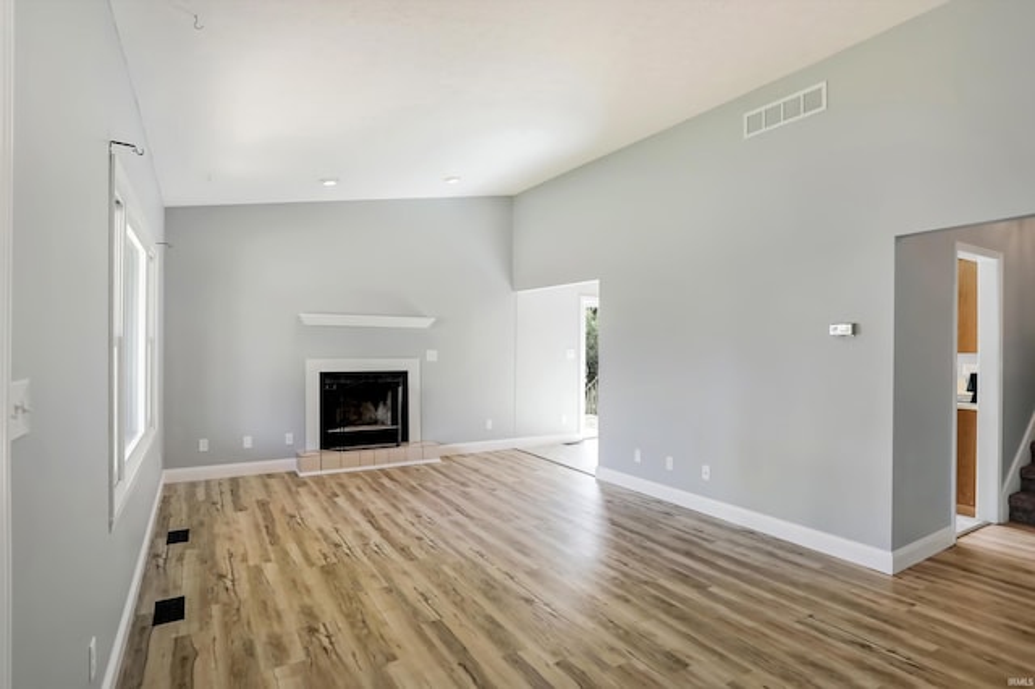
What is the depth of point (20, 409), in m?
1.248
